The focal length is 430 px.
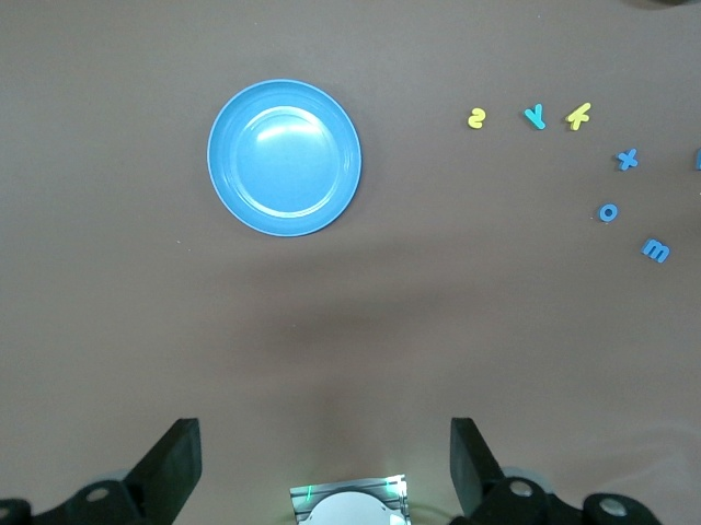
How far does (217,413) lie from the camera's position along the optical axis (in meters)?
0.668

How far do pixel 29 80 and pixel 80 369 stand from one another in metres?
0.408

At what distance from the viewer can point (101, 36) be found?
52.5 cm

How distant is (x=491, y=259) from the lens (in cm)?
61.4

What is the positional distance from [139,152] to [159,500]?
546 millimetres

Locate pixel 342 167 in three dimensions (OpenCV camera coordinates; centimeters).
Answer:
(-1.5, -13.2, 56.4)

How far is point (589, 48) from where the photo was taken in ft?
1.779

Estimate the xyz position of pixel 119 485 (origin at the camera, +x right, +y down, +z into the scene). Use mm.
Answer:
(-58, 54, 105)

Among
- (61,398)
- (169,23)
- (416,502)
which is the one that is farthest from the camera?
(416,502)

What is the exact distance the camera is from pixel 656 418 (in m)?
0.692

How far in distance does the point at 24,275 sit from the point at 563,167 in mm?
775

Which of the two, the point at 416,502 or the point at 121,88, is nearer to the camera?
the point at 121,88

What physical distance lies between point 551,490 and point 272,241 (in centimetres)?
63.3

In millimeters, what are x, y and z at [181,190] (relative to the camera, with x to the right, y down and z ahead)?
(-235, -104, 577)

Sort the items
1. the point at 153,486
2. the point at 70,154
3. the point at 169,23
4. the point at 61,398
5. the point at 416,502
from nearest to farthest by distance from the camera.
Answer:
the point at 153,486 < the point at 169,23 < the point at 70,154 < the point at 61,398 < the point at 416,502

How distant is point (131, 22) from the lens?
20.55 inches

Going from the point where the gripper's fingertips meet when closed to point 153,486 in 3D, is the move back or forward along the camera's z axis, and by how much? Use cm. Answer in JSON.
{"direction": "back", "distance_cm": 4.8}

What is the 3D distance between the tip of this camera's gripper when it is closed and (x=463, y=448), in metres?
0.056

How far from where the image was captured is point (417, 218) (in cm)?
59.5

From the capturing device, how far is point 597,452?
70.6cm

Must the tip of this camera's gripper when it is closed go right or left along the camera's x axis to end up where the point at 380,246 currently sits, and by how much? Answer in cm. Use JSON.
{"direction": "right", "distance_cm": 4.8}

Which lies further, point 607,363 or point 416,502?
point 416,502

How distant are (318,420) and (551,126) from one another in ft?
1.812

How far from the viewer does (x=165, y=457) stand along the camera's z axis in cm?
12.2

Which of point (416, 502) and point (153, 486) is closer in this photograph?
point (153, 486)

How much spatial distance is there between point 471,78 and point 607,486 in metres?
0.708

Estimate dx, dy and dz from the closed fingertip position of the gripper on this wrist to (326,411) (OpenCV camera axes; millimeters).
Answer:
(-32, 167, 508)
